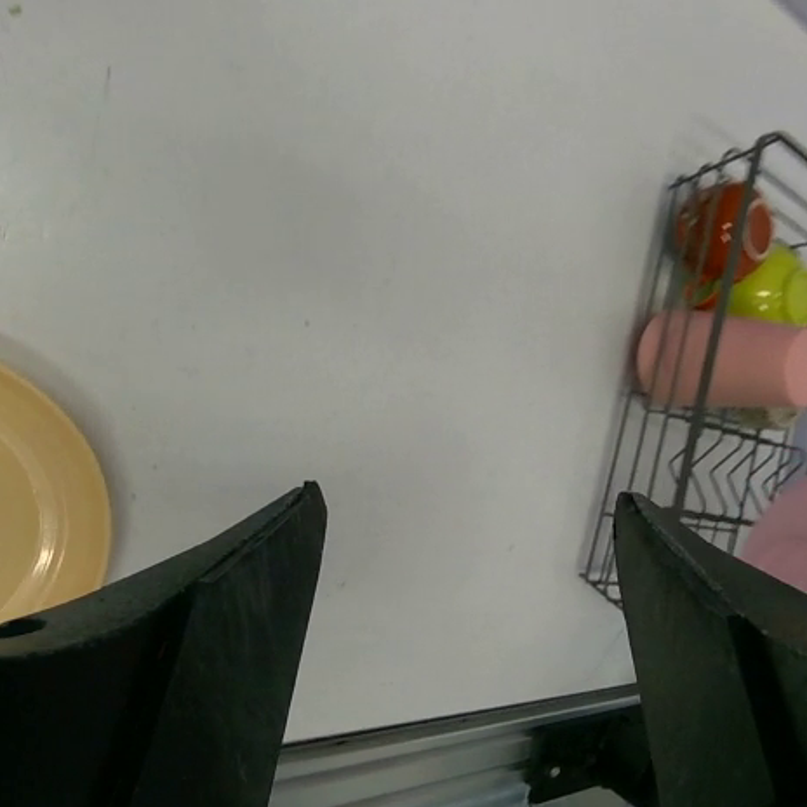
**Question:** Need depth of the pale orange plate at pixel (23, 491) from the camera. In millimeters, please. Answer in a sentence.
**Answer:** I'd estimate 345 mm.

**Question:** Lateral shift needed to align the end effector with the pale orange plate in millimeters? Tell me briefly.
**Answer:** About 237 mm to the left.

